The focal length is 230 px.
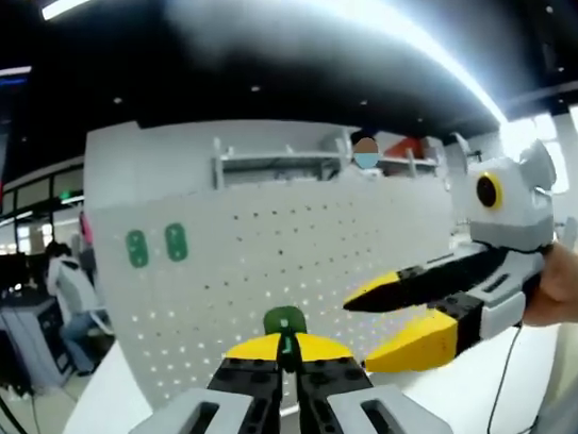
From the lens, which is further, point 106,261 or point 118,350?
point 118,350

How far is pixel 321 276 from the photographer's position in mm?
317

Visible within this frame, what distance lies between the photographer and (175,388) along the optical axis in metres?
0.216

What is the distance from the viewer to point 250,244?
0.917ft

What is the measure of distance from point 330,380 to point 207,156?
2.913 m

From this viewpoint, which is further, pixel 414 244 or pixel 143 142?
pixel 143 142

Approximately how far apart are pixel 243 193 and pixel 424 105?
3.969 metres

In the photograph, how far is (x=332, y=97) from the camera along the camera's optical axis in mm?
2688

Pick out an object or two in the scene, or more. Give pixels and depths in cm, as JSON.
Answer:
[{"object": "white pegboard", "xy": [292, 255], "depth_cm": 30.1}]

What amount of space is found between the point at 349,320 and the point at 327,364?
0.300m

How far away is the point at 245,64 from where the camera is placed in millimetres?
1870

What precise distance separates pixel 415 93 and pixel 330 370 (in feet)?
12.115

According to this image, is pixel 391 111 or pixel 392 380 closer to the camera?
pixel 392 380

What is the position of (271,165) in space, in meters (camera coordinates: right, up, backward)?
(-0.206, 0.629, -2.704)

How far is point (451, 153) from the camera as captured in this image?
428.6 cm

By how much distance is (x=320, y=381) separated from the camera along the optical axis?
0.059m

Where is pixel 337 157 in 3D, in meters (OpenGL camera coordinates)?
(0.610, 0.738, -2.713)

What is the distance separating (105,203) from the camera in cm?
197.0
